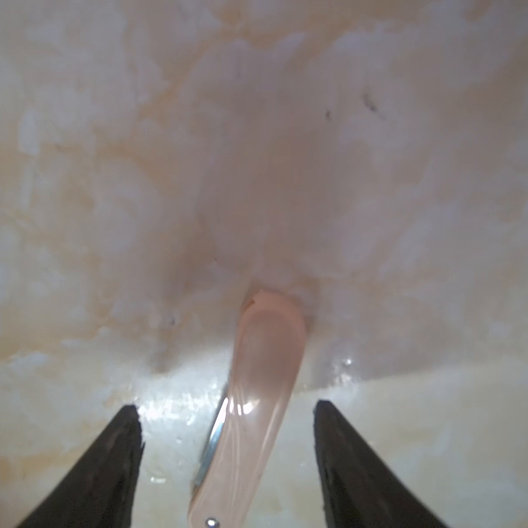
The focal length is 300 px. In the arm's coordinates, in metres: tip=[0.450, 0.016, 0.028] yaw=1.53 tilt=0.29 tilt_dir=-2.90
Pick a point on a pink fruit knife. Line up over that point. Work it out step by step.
Pink fruit knife: at (265, 357)
Spot straight below the gripper: (225, 402)
Error right in the image ≈ 0.013 m
Error up in the image ≈ 0.019 m
Image right, in the arm's axes = (cos(yaw), sin(yaw)) = (cos(1.53), sin(1.53)) = (0.041, 0.999)
Image up, in the arm's axes = (-sin(yaw), cos(yaw)) = (-0.999, 0.041)
Move = error right × image right + error up × image up = 0.013 × (0.041, 0.999) + 0.019 × (-0.999, 0.041) = (-0.018, 0.014) m
Target = tip + move = (0.450, 0.016) + (-0.018, 0.014) = (0.432, 0.030) m
Distance to move = √((-0.018)² + 0.014²) = 0.023 m
Lined up to begin with (within 0.02 m)? 0.023 ≥ 0.02, so no
